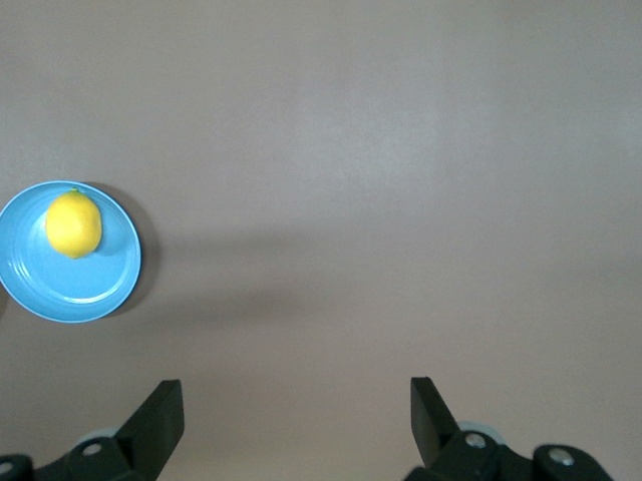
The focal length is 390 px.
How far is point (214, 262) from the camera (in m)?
0.564
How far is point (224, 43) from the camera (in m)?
0.522
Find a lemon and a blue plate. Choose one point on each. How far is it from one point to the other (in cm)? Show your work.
Lemon: at (72, 220), depth ≈ 48.8 cm
Blue plate: at (63, 290), depth ≈ 55.4 cm
Gap across the image ≈ 11.1 cm
Depth gap = 55.4 − 48.8 = 6.6 cm
Distance = √(gap across the image² + depth gap²) = √(11.1² + 6.6²) = 12.9 cm
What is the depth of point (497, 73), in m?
0.539
